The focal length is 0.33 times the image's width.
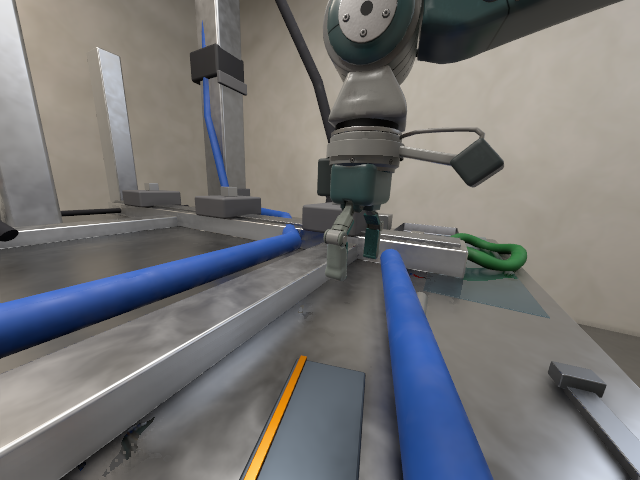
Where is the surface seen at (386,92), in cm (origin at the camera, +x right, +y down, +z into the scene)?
(5.0, -11.0, 17.4)

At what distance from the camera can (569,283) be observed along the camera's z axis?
6.804 feet

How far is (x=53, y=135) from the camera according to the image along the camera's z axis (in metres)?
2.14

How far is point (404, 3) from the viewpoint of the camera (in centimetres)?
15.5

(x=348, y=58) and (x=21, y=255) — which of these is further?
(x=21, y=255)

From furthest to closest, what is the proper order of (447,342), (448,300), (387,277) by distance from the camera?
(448,300)
(387,277)
(447,342)

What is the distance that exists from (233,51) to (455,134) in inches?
81.68

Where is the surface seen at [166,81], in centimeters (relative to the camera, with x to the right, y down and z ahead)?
(-191.2, -197.4, 288.7)

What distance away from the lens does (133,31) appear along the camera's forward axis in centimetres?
254.0

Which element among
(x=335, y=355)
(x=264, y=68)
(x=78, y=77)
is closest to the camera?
(x=335, y=355)

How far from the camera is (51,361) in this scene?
255 mm

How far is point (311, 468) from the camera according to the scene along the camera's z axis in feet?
0.68

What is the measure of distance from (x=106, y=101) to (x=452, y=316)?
2.32m

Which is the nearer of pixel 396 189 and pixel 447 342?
pixel 447 342

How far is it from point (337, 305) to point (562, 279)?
105.10 inches

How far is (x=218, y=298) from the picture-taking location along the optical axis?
40.9 cm

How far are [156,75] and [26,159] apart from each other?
2380 millimetres

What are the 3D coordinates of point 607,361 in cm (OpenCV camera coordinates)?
(46.6, 19.7, 37.6)

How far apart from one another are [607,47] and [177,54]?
4.25 meters

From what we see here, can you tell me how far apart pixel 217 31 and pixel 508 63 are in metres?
2.37

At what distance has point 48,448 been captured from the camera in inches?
7.55

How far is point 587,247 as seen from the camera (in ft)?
6.49
